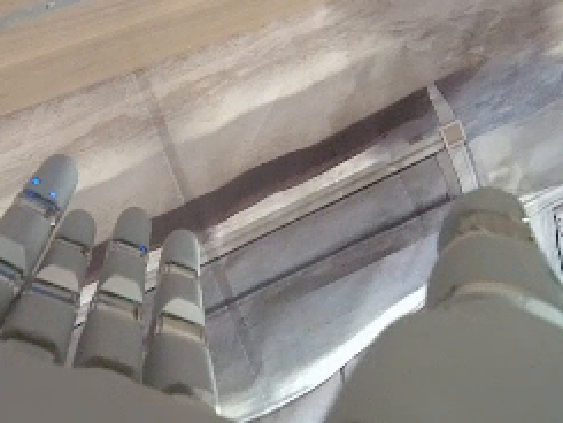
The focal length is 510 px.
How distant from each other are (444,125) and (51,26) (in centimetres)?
48.0

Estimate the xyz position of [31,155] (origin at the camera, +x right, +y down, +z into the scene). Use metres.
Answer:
(-0.273, -0.059, 0.513)

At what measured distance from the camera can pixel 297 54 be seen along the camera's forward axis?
2.065 ft

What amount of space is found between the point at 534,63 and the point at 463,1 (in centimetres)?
10.9

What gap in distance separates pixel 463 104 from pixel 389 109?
0.277 feet

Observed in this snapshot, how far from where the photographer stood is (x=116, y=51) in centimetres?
44.3

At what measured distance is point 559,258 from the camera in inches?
28.77

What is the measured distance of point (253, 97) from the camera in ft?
2.00

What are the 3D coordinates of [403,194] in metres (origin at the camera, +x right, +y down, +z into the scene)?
(0.127, -0.016, 0.647)

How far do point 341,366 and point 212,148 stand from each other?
0.28m

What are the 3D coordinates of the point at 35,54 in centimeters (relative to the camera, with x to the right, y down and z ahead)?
(-18.3, -10.9, 35.3)

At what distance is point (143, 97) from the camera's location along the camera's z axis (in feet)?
1.84

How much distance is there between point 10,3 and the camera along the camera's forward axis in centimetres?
25.3

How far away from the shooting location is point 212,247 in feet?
1.91

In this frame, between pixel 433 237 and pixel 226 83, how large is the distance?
0.944ft

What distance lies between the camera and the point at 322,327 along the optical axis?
60.6 cm

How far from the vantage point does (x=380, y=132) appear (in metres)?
0.65

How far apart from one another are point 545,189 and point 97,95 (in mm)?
532
